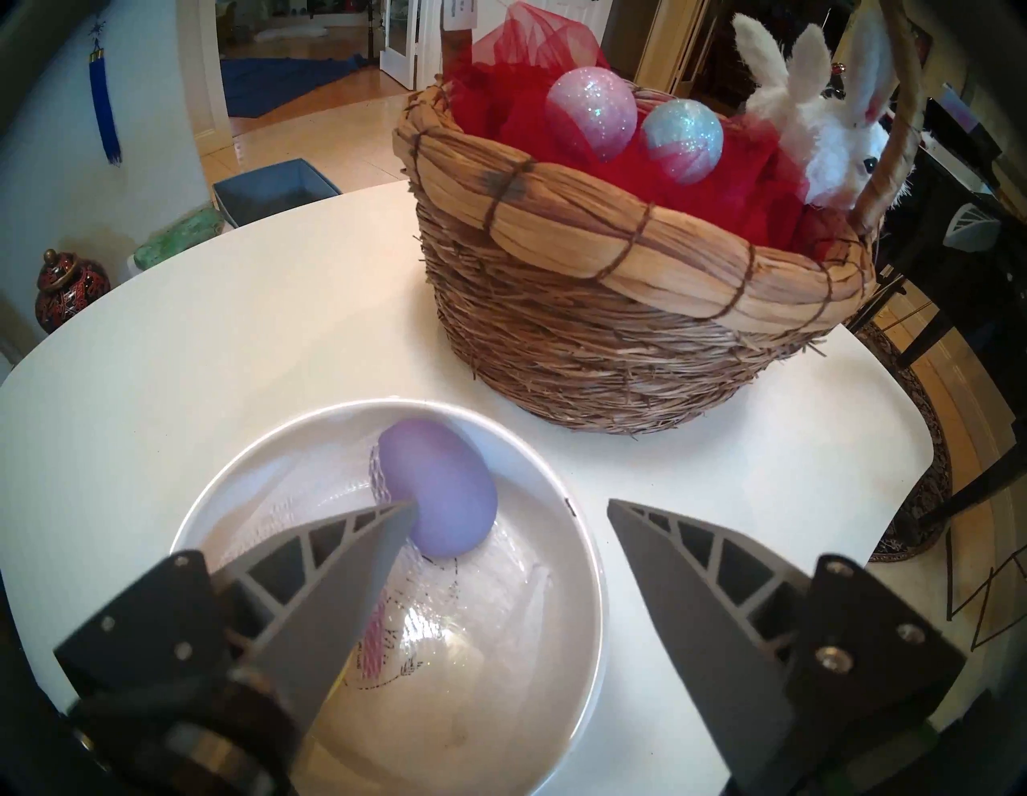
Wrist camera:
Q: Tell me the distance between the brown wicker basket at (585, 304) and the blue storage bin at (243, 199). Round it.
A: 152 centimeters or so.
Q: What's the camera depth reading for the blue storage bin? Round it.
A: Looks like 116 centimeters.
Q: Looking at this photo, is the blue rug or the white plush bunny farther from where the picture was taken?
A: That would be the blue rug.
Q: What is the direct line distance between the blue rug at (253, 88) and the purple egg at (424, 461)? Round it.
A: About 391 centimeters, straight-line.
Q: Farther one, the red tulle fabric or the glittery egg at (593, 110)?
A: The red tulle fabric, it's more distant.
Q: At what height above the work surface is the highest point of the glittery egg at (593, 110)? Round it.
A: Its top is 14 centimeters up.
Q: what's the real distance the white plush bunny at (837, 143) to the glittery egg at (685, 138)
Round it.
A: That's roughly 8 centimeters.
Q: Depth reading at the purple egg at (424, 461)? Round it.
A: Somewhere near 13 centimeters.
